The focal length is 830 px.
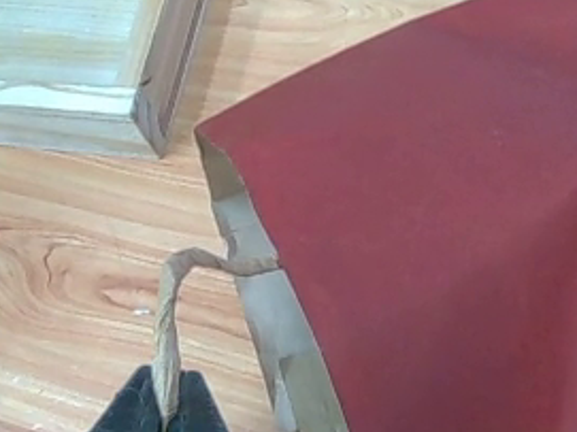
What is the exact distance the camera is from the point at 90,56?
517mm

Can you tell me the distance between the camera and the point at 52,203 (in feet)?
1.59

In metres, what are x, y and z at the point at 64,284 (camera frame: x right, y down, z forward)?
(-0.127, 0.039, 0.460)

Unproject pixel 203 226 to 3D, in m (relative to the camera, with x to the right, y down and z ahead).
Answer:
(-0.048, 0.006, 0.459)

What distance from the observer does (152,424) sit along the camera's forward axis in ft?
0.36

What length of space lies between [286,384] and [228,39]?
21.6cm

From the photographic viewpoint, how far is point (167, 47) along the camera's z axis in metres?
0.47

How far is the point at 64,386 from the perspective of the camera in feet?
1.43

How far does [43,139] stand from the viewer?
48.6cm

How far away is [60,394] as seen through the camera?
43.3cm

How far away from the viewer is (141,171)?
0.48 meters

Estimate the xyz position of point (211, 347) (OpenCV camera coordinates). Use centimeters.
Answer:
(-4.0, 6.9, 42.9)

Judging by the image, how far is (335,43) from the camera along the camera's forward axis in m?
0.49
